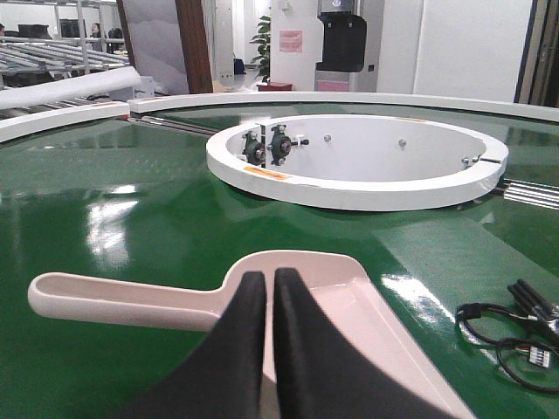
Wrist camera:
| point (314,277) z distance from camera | 43.0 centimetres |
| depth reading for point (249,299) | 9.8 centimetres |
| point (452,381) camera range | 32.7 centimetres |
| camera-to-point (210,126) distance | 123.7 centimetres |
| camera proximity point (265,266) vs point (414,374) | Point (414,374) |
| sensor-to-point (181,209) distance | 63.6 centimetres |
